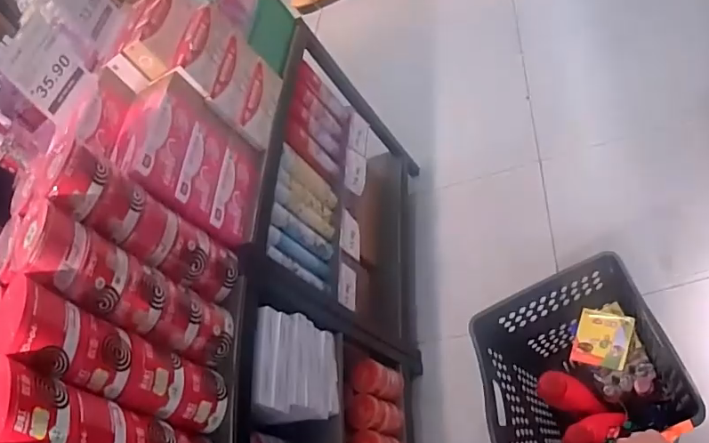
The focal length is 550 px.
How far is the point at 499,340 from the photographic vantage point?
4.106 feet

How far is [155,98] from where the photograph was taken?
111.6 cm

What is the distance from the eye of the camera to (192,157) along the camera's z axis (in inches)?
45.04

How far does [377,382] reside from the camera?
150.8cm

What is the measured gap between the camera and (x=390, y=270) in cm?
178.6

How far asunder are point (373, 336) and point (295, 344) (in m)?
0.390

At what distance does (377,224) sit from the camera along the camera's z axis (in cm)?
182.9

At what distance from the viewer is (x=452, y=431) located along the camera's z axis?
5.305 ft

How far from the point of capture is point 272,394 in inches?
44.85

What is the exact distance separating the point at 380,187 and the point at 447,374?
2.174 feet

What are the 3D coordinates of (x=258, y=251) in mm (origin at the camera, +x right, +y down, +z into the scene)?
(-216, 66, 1213)

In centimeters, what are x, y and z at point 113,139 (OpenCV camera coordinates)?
(-54.5, -16.2, 112.3)

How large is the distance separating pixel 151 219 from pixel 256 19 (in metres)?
0.671

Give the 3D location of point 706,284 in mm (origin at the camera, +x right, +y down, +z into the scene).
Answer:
(1008, 204, 1363)

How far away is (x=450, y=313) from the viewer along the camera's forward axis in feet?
5.682

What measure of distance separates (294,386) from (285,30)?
3.066ft
